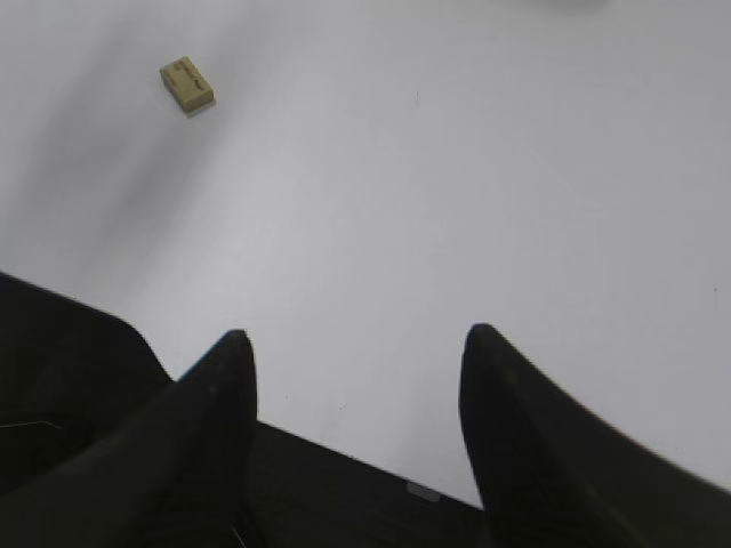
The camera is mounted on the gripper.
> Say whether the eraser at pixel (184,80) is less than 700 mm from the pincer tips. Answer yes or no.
yes
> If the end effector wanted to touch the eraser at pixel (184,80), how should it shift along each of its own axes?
109 mm left, 25 mm up, 279 mm forward
